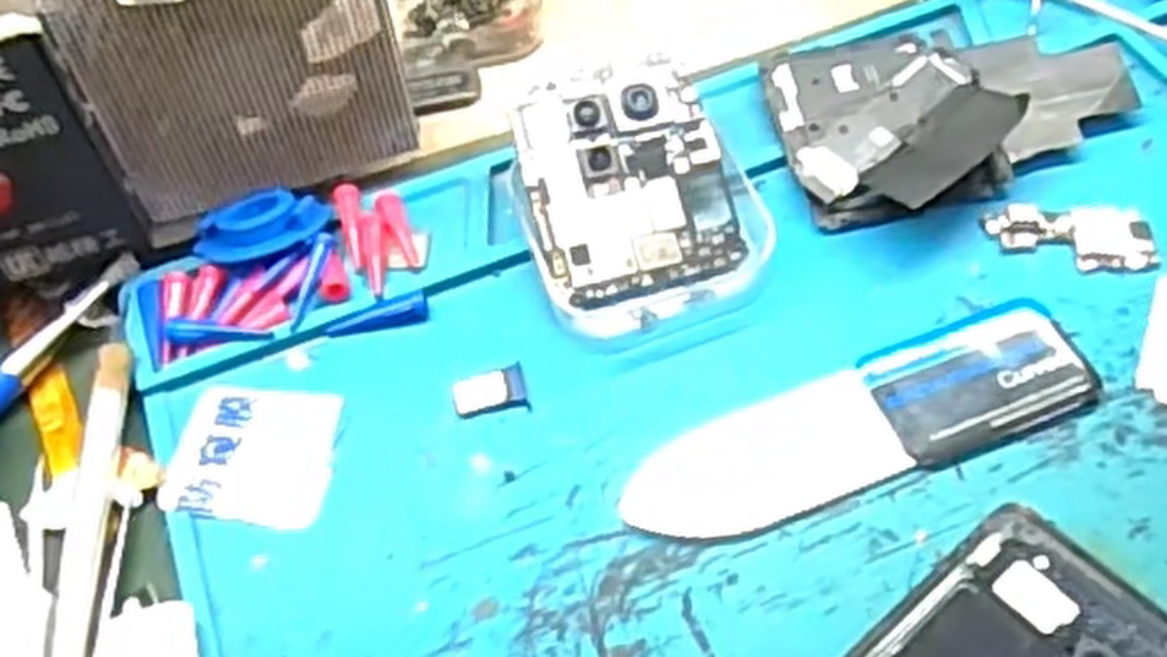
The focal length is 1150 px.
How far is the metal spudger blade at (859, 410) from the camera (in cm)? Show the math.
Endpoints: (621, 520), (1076, 349)
Real span ≈ 12.0 cm
Apparent span = √((1076 - 621)² + (520 - 349)²) = 486 px
Distance from the camera = focal length · real span / apparent span = 1150 · 12.0 / 486 = 28.4 cm
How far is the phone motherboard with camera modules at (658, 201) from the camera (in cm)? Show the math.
Endpoints: (580, 66), (684, 316)
Real span ≈ 7.5 cm
Apparent span = √((684 - 580)² + (316 - 66)²) = 271 px
Distance from the camera = focal length · real span / apparent span = 1150 · 7.5 / 271 = 31.8 cm
